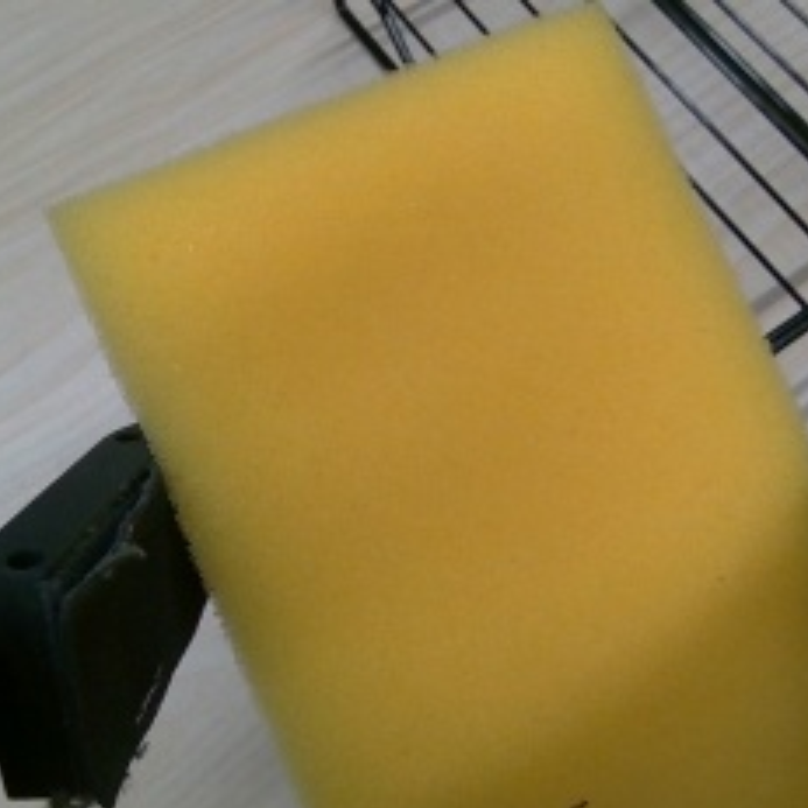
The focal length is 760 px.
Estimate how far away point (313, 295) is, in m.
0.077
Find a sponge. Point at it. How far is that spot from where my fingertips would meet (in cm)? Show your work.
Where the fingertips would meet: at (505, 470), depth ≈ 11.4 cm
Sponge: at (487, 456), depth ≈ 7.8 cm
Ahead = object depth - fingertip depth = 7.8 - 11.4 = -3.6 cm
Right of the fingertips ≈ -0.5 cm
Down from the fingertips ≈ -0.4 cm
Total distance = sqrt(ahead^2 + right^2 + down^2) = sqrt((-3.6)^2 + (-0.5)^2 + (-0.4)^2) = 3.7 cm
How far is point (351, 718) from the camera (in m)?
0.076
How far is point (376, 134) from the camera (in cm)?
7.9
